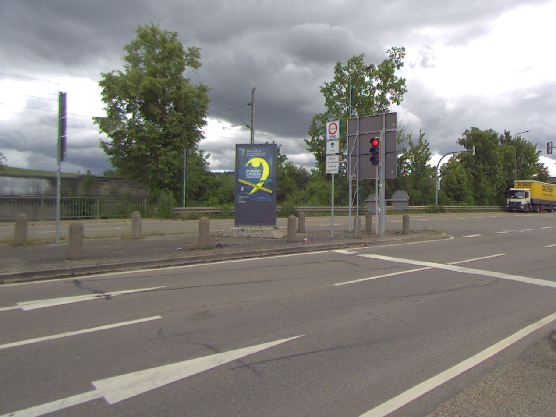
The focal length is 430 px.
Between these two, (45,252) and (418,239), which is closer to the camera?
(45,252)

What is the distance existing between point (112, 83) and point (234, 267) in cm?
1800

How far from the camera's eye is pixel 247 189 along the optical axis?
1452 cm

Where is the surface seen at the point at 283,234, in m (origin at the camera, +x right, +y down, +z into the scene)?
(0.19, 0.77, 13.47)

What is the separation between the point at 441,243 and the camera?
12.6 m

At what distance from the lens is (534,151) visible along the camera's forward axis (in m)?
62.4

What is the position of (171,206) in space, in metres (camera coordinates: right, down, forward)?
(-5.40, -0.10, 23.14)

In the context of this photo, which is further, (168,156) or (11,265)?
(168,156)

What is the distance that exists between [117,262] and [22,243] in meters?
3.84

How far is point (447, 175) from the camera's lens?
48.1 meters

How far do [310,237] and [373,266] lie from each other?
424cm

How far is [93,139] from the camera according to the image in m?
26.3

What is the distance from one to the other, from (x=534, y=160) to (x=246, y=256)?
217 feet

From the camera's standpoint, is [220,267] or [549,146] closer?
[220,267]

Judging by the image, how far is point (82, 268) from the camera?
27.4 ft

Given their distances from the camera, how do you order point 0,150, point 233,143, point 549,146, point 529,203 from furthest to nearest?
point 529,203
point 0,150
point 549,146
point 233,143

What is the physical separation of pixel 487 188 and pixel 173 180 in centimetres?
4158

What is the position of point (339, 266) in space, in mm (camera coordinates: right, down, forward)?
(1256, 1129, 8646)

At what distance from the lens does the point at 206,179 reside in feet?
93.3

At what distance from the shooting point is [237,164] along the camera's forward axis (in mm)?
14647

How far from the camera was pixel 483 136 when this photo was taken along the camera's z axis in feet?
166

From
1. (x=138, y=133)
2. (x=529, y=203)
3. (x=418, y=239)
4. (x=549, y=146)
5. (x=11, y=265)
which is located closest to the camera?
(x=11, y=265)

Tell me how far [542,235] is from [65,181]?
2617 centimetres
